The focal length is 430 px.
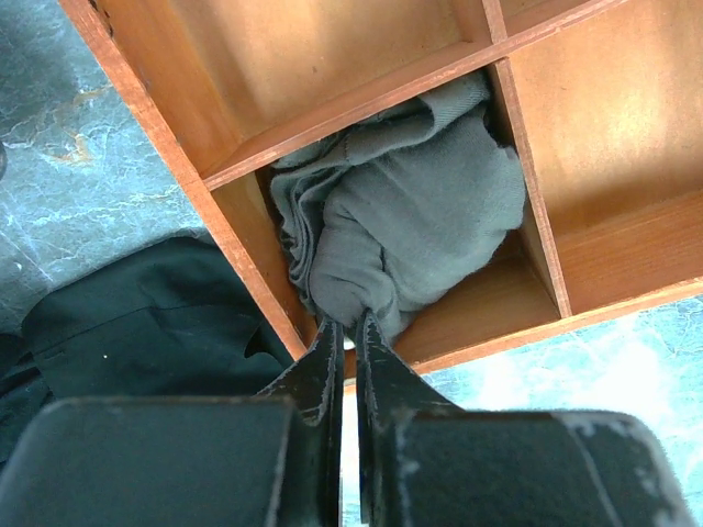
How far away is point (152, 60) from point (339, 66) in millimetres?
56

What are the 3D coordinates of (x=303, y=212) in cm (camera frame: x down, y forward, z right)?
(-1.7, 14.0, -1.7)

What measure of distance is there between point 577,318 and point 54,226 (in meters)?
0.204

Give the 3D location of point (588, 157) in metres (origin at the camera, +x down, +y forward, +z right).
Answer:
(-0.038, 0.151, 0.081)

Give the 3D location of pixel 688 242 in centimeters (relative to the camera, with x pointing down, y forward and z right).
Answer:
(-0.8, 13.9, 10.8)

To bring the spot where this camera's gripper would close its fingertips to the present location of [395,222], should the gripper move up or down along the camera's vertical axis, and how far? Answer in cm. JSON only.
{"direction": "up", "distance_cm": 3.1}

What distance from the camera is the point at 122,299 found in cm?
19.0

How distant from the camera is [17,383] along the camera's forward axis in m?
0.188

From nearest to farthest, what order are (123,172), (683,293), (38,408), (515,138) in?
(515,138) → (683,293) → (123,172) → (38,408)

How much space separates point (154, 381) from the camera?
19.5cm

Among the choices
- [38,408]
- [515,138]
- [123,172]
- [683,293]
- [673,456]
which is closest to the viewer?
[515,138]

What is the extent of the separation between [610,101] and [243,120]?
0.123 m

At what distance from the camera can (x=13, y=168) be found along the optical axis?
16.7cm

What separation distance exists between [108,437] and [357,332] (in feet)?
0.299

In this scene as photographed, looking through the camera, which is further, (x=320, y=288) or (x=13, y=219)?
(x=13, y=219)

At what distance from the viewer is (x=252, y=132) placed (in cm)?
15.0

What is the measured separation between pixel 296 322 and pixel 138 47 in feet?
0.292

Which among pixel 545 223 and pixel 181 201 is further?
pixel 181 201

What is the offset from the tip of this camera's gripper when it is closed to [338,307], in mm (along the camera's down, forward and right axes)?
(-5, -15, -4)

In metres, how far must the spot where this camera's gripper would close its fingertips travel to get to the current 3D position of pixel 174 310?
0.081

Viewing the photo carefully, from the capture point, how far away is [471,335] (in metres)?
0.144

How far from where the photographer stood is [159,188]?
0.552ft

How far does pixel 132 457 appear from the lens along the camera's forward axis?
3.2 cm

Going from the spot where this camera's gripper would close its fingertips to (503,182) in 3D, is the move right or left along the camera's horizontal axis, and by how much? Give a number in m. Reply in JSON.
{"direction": "right", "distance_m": 0.039}

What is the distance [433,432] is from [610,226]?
0.524ft

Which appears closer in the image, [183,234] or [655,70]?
[655,70]

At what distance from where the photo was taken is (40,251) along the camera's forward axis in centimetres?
18.6
